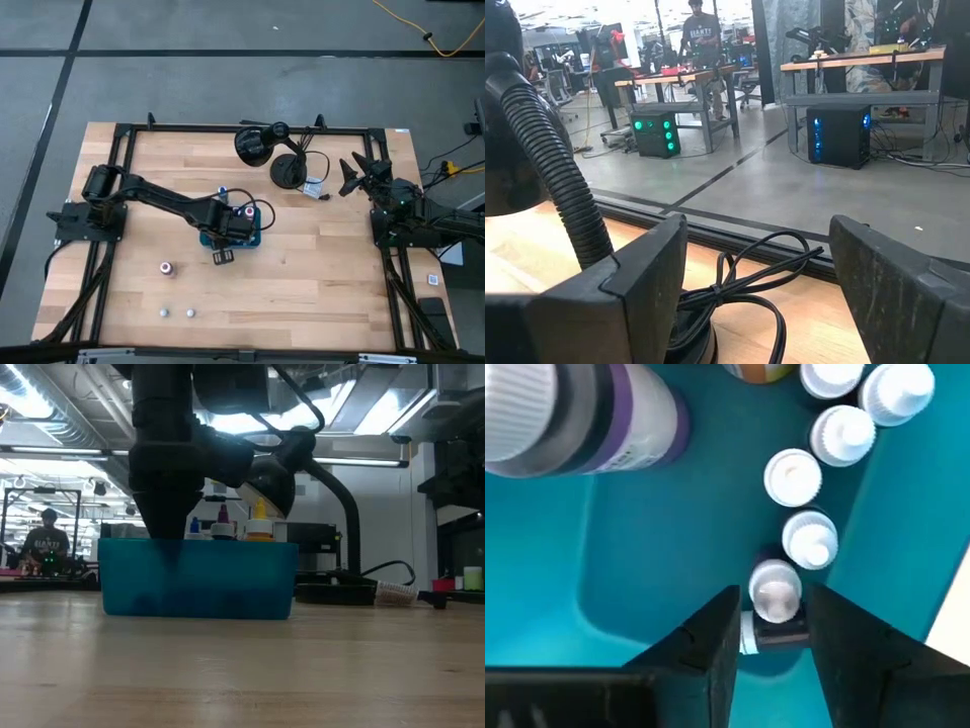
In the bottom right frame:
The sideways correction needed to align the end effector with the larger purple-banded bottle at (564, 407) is 4.2 centimetres left.
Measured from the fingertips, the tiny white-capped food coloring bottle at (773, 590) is 0.4 centimetres away.
